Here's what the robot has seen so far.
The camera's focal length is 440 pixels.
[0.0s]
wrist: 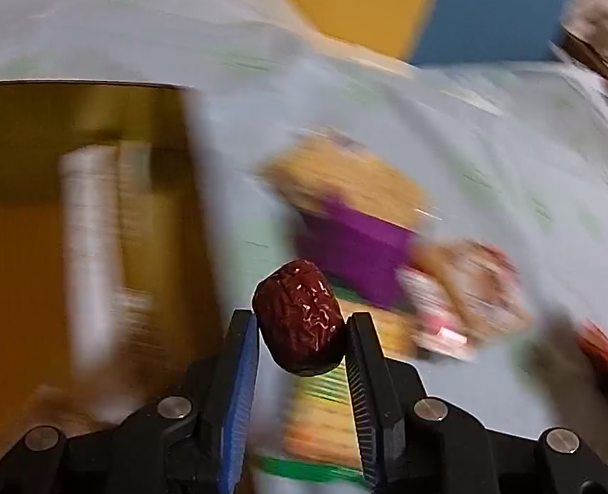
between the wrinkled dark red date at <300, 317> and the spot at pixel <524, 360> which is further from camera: The spot at pixel <524, 360>
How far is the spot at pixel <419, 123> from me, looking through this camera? About 0.401 metres
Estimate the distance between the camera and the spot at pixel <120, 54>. About 0.333 metres
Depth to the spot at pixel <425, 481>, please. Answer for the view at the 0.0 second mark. About 0.065 metres
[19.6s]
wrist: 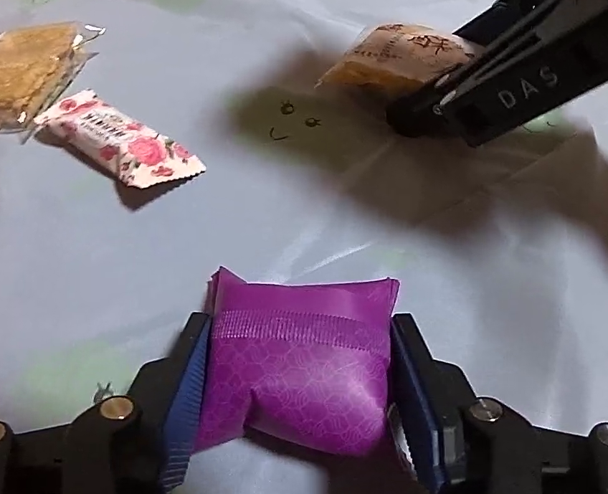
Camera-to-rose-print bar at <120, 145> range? About 0.158 metres
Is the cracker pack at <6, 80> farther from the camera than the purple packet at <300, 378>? Yes
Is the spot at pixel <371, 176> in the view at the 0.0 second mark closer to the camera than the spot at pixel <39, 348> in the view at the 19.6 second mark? No
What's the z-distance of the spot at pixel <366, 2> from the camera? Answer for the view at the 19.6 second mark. About 0.275 metres
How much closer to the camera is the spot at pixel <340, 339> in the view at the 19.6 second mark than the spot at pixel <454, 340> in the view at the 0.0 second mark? 0.141 metres
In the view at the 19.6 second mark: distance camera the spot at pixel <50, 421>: About 0.113 metres
